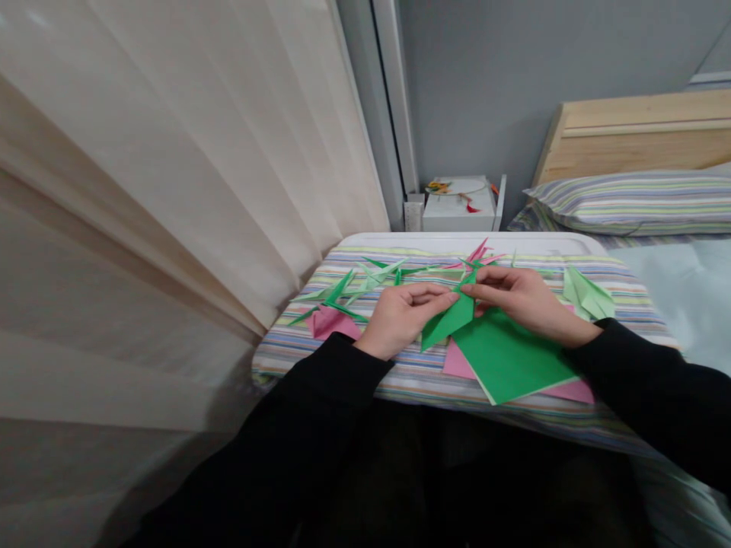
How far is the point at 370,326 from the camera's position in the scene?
258mm

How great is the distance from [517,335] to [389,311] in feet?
0.530

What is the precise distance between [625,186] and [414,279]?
787mm

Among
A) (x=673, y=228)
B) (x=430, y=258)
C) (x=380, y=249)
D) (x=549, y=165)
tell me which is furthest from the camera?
(x=549, y=165)

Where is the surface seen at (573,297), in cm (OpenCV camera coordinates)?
(28.1, 4.2, 27.7)

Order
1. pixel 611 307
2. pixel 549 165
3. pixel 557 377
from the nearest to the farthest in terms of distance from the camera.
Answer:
pixel 557 377
pixel 611 307
pixel 549 165

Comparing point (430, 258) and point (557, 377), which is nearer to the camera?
point (557, 377)

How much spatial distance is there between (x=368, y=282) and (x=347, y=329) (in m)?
0.091

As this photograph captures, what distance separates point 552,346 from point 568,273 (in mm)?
164

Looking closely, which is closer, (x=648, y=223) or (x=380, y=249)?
(x=380, y=249)

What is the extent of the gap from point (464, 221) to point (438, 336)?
2.069 feet

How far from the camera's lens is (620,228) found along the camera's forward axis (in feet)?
1.914

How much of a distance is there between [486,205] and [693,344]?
0.682 meters

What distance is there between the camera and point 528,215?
0.998m

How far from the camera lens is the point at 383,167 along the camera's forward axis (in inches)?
30.27

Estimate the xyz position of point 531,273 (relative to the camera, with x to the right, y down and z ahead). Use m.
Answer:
(0.172, -0.002, 0.222)

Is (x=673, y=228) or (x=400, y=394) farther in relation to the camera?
(x=673, y=228)

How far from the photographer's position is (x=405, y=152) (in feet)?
2.754

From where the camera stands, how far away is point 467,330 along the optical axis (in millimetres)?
283

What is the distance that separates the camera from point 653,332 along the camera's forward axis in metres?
0.217

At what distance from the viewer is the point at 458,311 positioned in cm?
24.9

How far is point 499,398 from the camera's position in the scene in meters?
0.210

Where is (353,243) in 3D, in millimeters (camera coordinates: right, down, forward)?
(-20, -82, 500)
